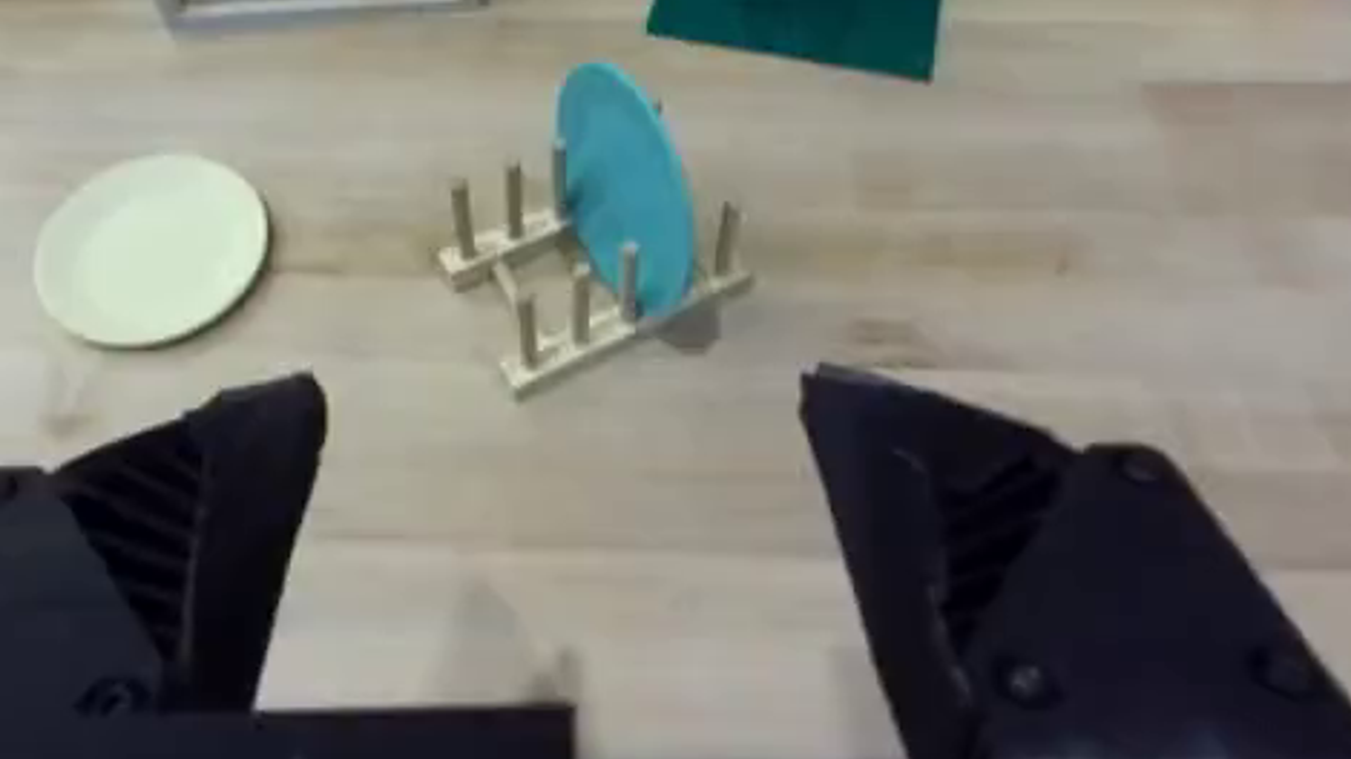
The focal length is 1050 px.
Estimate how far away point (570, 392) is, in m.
0.484
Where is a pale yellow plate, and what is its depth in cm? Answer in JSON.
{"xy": [150, 254], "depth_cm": 52.5}
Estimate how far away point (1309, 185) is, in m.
0.534
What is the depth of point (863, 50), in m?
0.587
